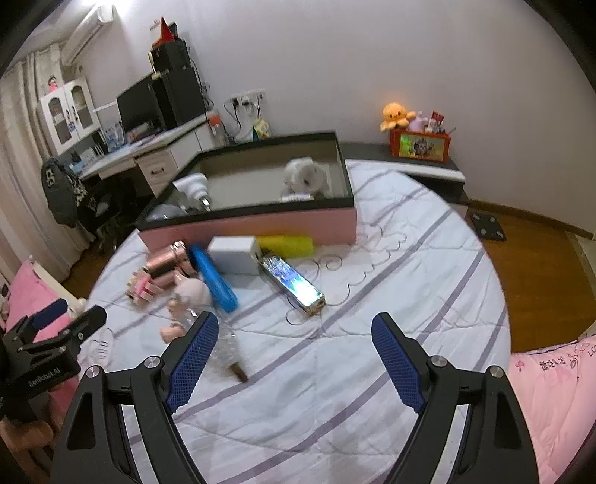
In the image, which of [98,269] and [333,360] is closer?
[333,360]

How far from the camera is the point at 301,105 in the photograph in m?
1.16

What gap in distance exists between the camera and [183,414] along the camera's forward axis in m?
0.14

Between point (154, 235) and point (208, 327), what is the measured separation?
0.727 ft

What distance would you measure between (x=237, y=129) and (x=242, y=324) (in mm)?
1489

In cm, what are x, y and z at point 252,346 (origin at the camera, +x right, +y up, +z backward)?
(-3.5, -7.8, -18.3)

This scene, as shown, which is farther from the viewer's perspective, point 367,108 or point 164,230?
point 367,108

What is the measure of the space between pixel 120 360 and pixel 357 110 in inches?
56.32

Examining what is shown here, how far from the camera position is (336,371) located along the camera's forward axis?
156 mm

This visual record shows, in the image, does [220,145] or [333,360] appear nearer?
[333,360]

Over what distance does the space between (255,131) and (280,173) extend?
0.97 meters

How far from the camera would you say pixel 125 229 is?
1.68 metres

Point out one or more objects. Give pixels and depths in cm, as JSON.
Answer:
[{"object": "shiny flat pack", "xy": [294, 285], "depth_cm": 20.6}, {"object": "rose-gold cylinder", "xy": [164, 264], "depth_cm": 22.7}, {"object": "pig doll", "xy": [186, 298], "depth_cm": 19.0}, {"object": "yellow tube", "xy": [287, 246], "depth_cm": 23.7}, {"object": "white box", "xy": [233, 255], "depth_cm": 22.4}, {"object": "blue tube", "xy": [214, 279], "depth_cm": 21.6}]

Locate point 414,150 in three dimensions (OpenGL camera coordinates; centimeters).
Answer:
(62.9, 54.3, -98.8)

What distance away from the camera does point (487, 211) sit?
1225 millimetres

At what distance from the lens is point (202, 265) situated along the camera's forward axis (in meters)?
0.23

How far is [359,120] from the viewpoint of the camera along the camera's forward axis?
1.14m

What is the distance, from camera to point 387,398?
13.2 cm
